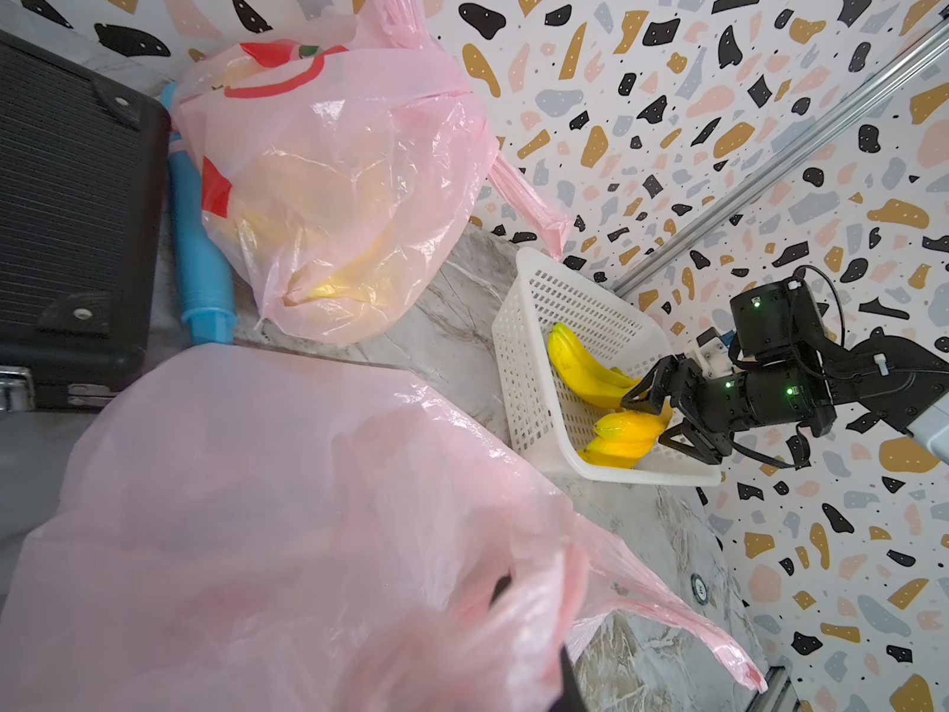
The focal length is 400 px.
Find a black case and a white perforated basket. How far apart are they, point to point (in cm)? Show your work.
Black case: pixel (62, 137), depth ~ 22.7 cm
White perforated basket: pixel (552, 295), depth ~ 54.9 cm
Offset in the image plane ~ 30.2 cm
Depth offset = 54.9 - 22.7 = 32.2 cm
Total distance = sqrt(offset in the image plane**2 + depth offset**2) = sqrt(30.2**2 + 32.2**2) = 44.1 cm
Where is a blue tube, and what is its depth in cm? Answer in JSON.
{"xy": [200, 263], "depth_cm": 27.5}
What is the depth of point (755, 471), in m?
0.73
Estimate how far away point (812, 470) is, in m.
0.67
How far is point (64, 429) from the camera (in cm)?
21.8
